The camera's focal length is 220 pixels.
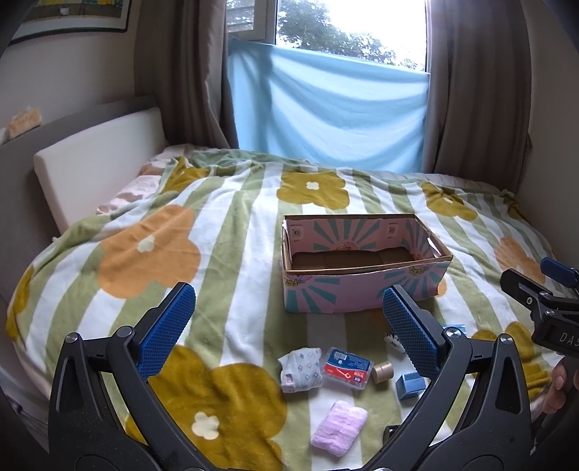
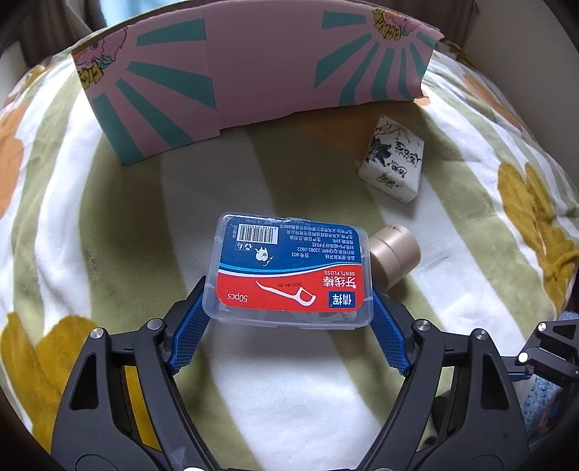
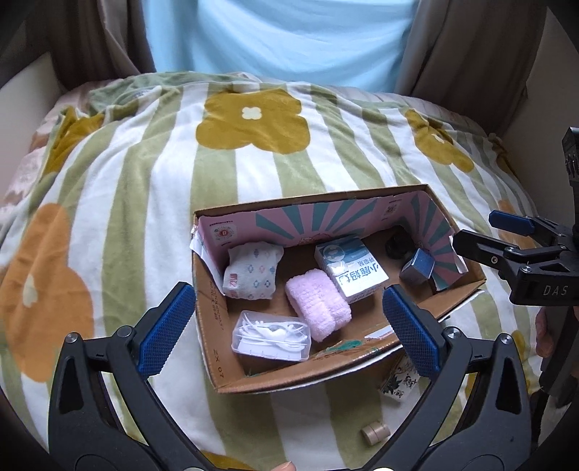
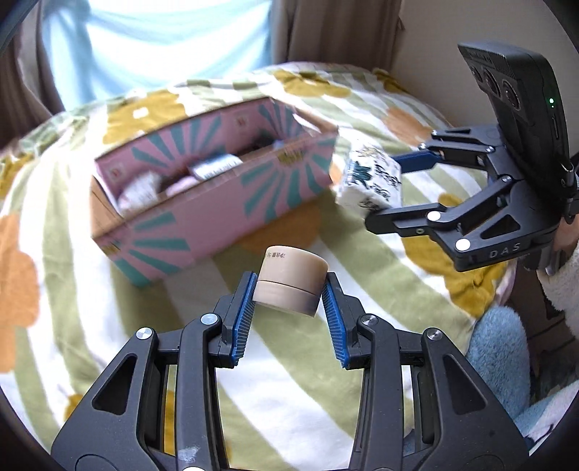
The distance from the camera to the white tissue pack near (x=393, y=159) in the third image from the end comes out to 14.5 cm.
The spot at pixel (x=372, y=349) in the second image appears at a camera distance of 10.4 cm.
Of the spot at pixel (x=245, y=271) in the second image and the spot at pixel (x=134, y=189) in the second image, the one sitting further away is the spot at pixel (x=134, y=189) in the second image.
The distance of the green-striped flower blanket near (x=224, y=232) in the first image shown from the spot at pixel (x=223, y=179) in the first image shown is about 24.2 cm.
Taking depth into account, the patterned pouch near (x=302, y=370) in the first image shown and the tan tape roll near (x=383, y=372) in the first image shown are 12.5 cm apart.
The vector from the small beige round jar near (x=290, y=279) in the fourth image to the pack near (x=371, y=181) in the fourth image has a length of 8.6 cm.
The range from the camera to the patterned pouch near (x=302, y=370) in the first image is 26.4 cm.
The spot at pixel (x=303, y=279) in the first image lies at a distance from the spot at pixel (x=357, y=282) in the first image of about 8.7 cm.
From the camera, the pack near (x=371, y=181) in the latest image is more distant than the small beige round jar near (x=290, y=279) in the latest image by 4.3 cm.
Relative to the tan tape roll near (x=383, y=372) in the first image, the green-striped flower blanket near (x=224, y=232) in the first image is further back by 24.4 cm.
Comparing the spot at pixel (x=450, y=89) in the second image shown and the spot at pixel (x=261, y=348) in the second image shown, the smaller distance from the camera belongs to the spot at pixel (x=261, y=348) in the second image shown.
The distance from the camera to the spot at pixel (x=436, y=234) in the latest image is 10.5 cm.
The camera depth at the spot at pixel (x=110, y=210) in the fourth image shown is 21.3 cm.
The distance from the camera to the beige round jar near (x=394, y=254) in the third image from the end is 11.1 cm.
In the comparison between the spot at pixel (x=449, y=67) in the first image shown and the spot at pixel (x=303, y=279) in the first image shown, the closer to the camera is the spot at pixel (x=303, y=279) in the first image shown.
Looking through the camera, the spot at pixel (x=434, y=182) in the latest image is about 37.8 cm away.
